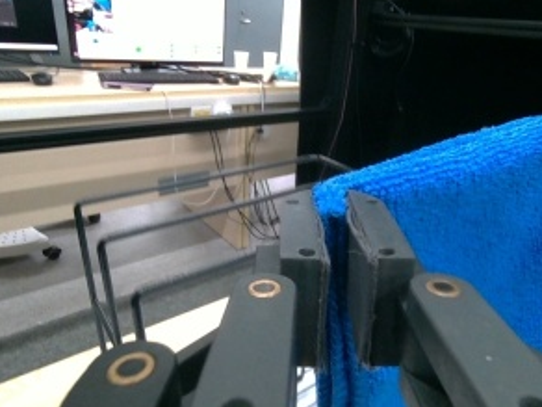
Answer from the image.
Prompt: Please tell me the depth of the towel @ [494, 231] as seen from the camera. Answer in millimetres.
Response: 143 mm

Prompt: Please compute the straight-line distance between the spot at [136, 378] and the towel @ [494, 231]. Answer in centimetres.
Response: 13.3 cm

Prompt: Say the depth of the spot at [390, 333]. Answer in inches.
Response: 3.0 in

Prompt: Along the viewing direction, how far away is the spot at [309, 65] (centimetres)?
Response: 138.6 cm

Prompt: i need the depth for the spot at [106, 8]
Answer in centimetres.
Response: 152.5 cm

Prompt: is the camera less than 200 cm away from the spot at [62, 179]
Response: yep

